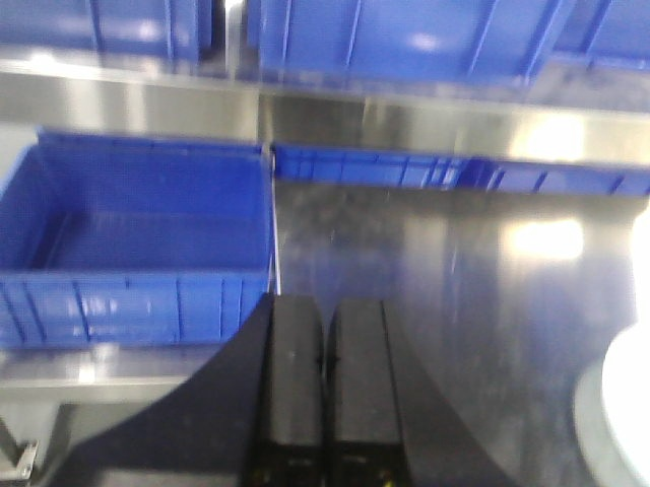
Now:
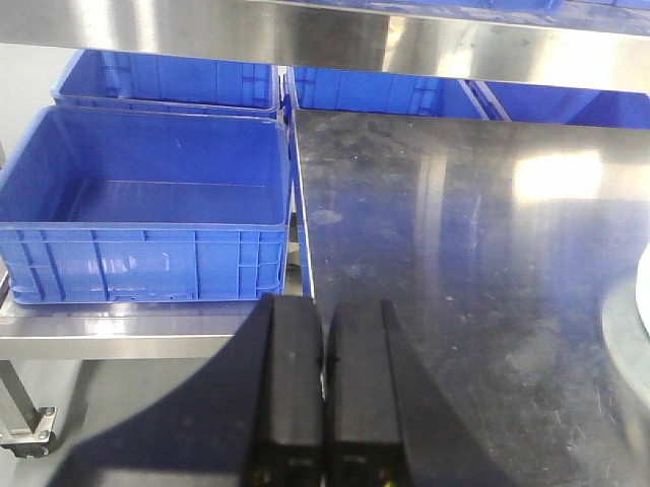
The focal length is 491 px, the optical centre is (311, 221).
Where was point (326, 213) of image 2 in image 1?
hidden
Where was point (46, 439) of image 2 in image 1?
[28, 475]
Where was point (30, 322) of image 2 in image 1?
[12, 365]
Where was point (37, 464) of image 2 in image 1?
out of view
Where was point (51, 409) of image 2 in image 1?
[33, 443]
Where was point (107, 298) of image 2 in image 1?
[88, 341]
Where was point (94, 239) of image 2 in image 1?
[76, 286]
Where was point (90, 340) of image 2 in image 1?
[71, 385]
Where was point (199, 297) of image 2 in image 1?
[181, 338]
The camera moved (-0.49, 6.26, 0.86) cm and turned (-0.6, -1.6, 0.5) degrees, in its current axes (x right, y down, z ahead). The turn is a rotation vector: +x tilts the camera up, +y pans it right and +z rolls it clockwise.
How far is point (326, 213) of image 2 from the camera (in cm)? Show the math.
Match in image 1: hidden, so can't triangulate
Depth by eye ≈ 41.3 cm
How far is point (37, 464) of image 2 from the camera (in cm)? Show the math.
Match in image 1: out of view, so can't triangulate
Depth by eye ≈ 99.2 cm
